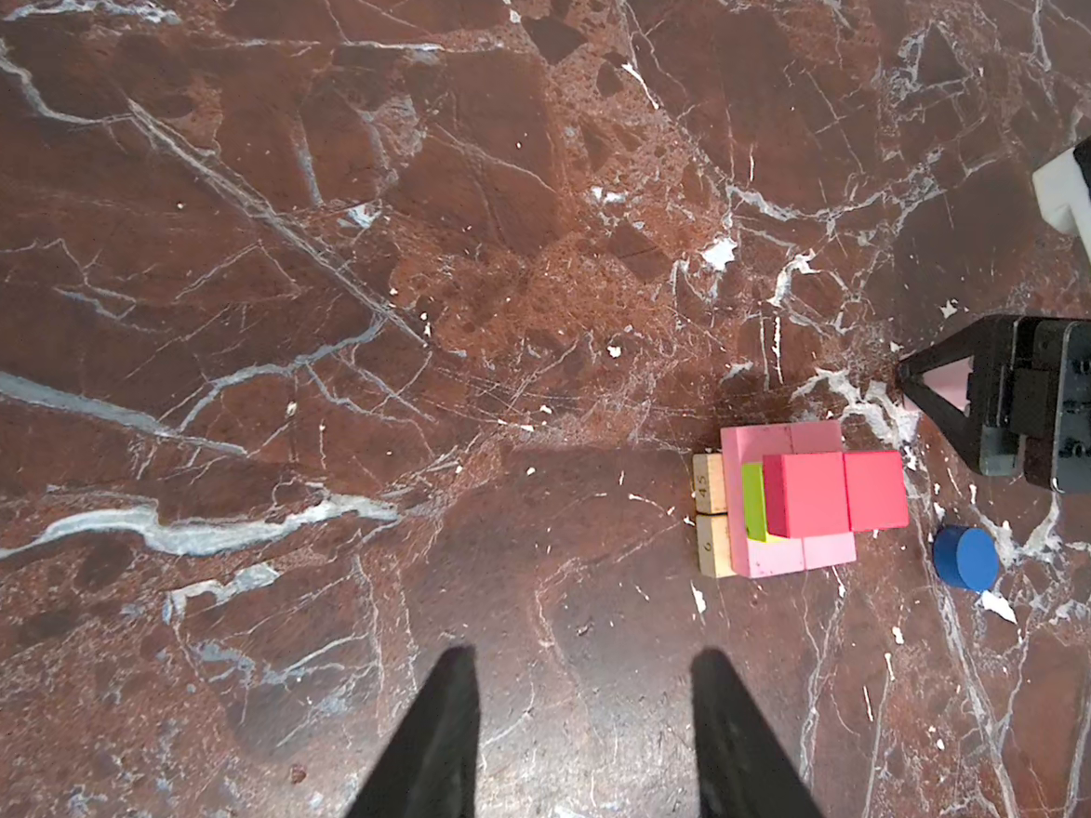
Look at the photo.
Input: The red cube at (804, 480) is how far from the camera?
Output: 9.8 in
Input: Is the red cube at (804, 480) more than 3 in wide, edge to edge? Write 1 for yes and 0 for no.
Output: 0
Input: Estimate, in the real 3D scene, the distance from the blue disc at (965, 557) to the red cube at (804, 480).
Output: 5.8 in
Input: From the camera, how far is the blue disc?
Output: 13.0 in
